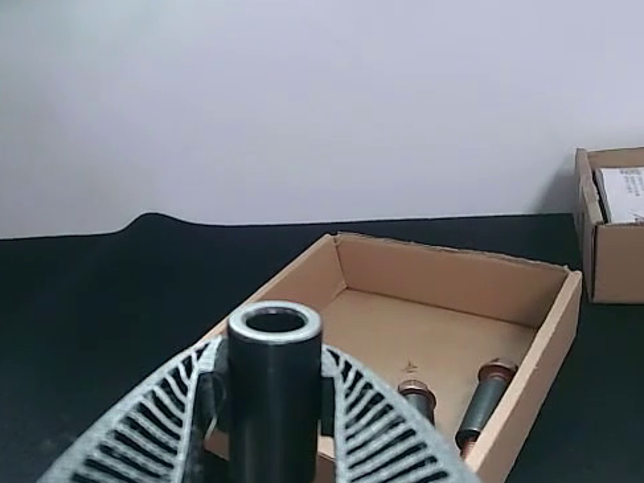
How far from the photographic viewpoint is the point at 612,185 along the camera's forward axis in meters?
0.403

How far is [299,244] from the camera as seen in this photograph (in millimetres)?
488

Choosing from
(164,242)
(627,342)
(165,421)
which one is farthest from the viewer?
(164,242)

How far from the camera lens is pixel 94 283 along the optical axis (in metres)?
0.482

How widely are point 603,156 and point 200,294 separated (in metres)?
0.298

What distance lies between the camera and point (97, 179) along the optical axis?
54.8 centimetres

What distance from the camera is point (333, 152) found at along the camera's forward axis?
48.1 centimetres

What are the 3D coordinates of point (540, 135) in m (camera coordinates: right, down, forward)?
(0.153, -0.074, 0.440)

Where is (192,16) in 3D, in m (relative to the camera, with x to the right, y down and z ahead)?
(-0.097, -0.167, 0.449)

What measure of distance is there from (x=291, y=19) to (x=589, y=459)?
0.334 metres

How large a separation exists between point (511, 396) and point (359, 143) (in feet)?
0.882

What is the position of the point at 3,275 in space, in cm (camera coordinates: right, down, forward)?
(-29.0, 3.1, 53.1)

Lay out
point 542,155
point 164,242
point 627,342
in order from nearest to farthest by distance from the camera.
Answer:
point 627,342 < point 542,155 < point 164,242

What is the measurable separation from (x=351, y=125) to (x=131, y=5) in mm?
189

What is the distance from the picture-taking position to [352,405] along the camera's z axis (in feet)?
0.359

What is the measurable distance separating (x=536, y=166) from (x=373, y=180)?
0.119 metres

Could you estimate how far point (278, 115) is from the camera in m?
0.475

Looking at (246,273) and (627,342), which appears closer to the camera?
(627,342)

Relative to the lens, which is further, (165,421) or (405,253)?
(405,253)

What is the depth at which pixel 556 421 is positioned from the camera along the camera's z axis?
0.284m

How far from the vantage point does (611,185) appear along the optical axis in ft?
1.324

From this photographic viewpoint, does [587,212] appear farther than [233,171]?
No

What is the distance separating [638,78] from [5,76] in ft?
1.608
